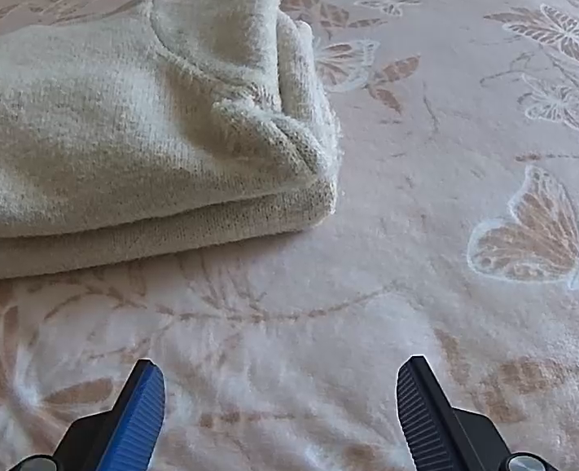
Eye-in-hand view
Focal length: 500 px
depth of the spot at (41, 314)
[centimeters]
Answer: 22.8 cm
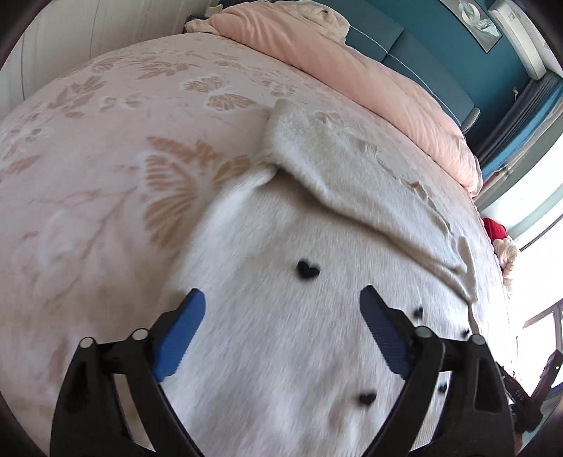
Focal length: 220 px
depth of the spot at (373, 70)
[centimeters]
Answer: 58.4 cm
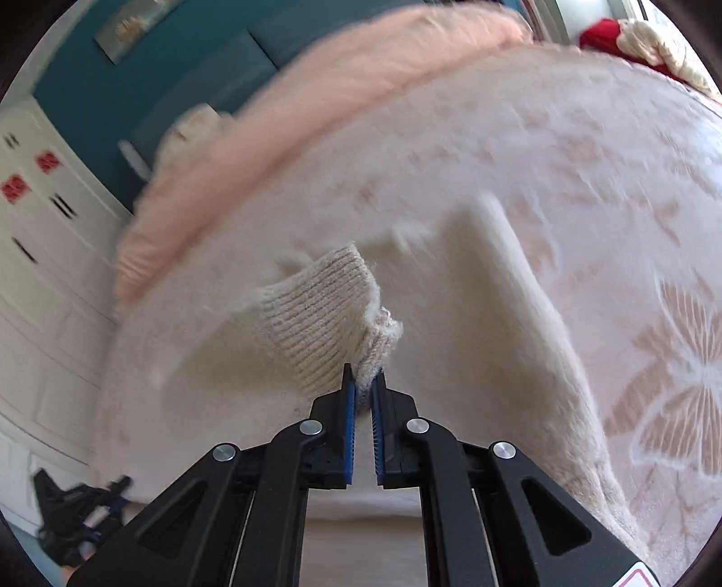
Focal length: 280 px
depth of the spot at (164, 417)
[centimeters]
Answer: 27.0 cm
